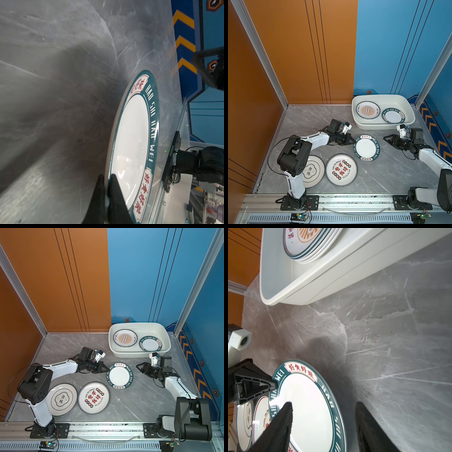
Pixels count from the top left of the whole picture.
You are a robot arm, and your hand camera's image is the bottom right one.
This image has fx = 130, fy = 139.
### Figure out whether the small teal-rimmed plate at (311,402) lies left or right of the hand.
My answer: left.

### Figure out whether the white plastic bin at (341,266) lies left or right of the hand.
My answer: right.

### How far forward until the jaws are level with the small teal-rimmed plate at (311,402) (cm)?
Looks like 8.4 cm.

